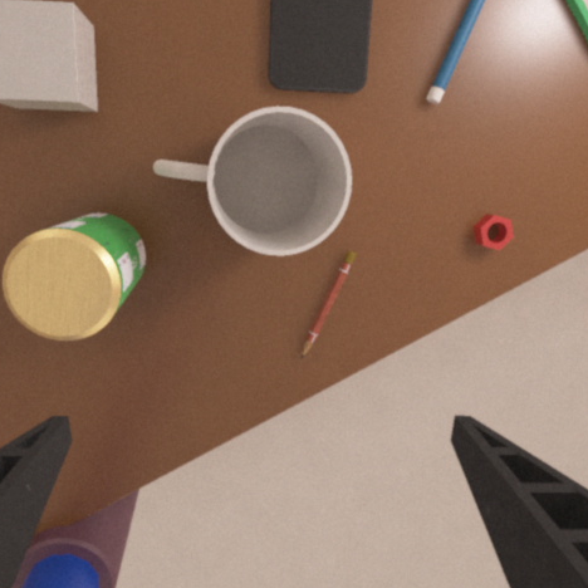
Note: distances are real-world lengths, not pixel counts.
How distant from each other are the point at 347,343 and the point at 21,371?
27.1 centimetres

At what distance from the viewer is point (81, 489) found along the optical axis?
1.514 ft

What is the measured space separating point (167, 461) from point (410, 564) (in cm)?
108.1

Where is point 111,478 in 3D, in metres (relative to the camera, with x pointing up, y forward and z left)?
(-0.161, 0.463, 0.160)

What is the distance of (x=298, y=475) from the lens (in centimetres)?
122.9

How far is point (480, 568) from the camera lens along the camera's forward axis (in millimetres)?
1357

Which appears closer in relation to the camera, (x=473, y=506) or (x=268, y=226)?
(x=268, y=226)

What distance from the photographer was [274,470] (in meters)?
1.22

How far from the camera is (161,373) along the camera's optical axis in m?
0.45

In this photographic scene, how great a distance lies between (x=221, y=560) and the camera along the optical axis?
4.109ft

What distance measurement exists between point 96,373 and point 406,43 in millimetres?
358

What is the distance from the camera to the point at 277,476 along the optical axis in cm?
122.2

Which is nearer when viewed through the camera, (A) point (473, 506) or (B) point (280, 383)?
(B) point (280, 383)

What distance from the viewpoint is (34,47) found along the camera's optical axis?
0.33 m

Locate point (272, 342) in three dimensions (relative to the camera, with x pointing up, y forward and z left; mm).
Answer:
(-41, 456, 19)

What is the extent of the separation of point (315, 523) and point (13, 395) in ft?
3.24

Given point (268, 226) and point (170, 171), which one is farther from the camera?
point (268, 226)
